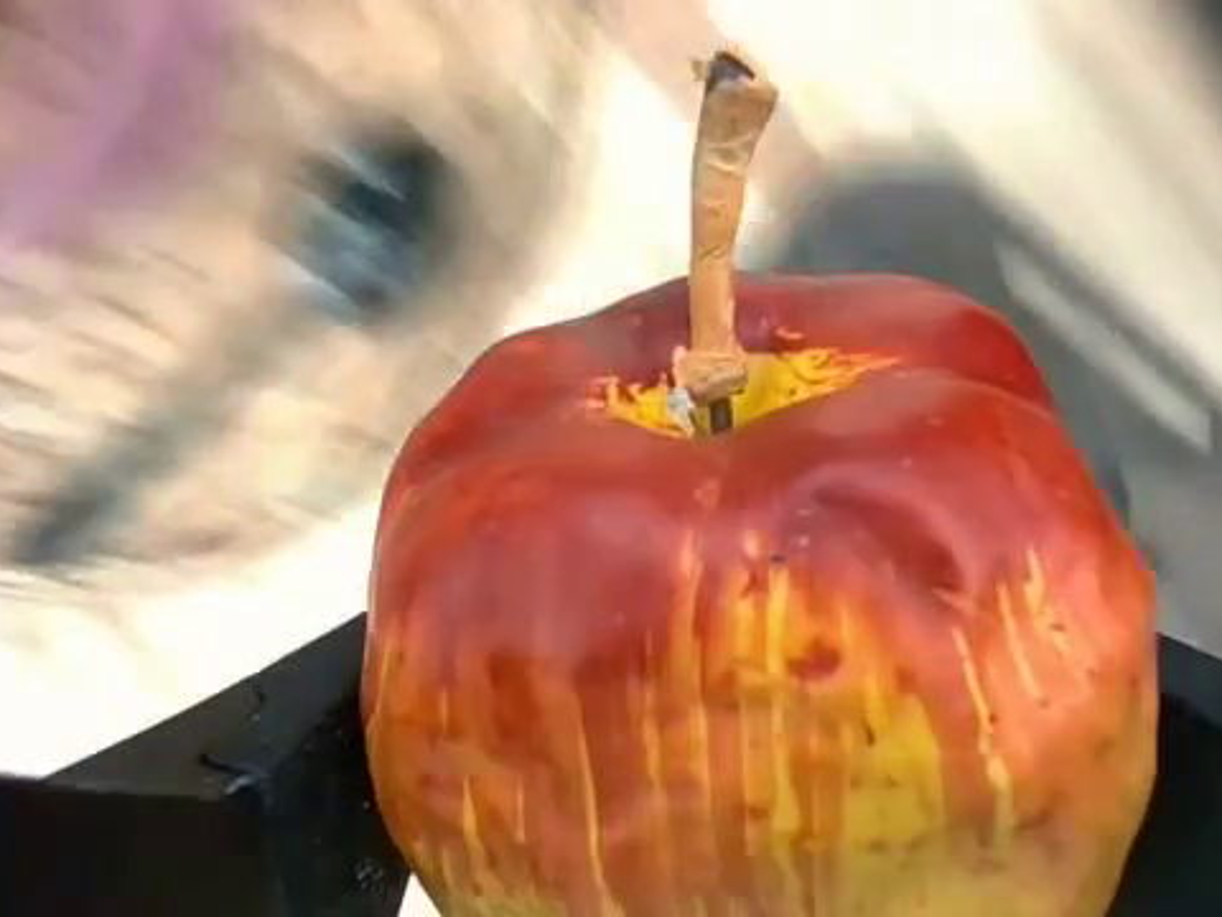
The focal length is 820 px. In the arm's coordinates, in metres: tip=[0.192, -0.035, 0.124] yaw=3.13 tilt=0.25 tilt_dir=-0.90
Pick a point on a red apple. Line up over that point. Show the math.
Red apple: at (757, 625)
Spot straight below the gripper: (739, 603)
Gap right in the image ~ 0.004 m
Gap up in the image ~ 0.015 m (measured in the arm's xy plane; from this camera angle, the point appears below the landing spot)
Image right, in the arm's axes = (cos(yaw), sin(yaw)) = (cos(3.13), sin(3.13)) = (-1.000, 0.012)
Image up, in the arm's axes = (-sin(yaw), cos(yaw)) = (-0.012, -1.000)
Move = gap right * image right + gap up * image up = 0.004 * (-1.000, 0.012) + 0.015 * (-0.012, -1.000) = (-0.004, -0.015) m
New position = tip + move = (0.192, -0.035) + (-0.004, -0.015) = (0.188, -0.050) m
Distance to move = sqrt((-0.004)**2 + (-0.015)**2) = 0.016 m
Lined up before moving (within 0.02 m)? 0.016 < 0.02, so yes
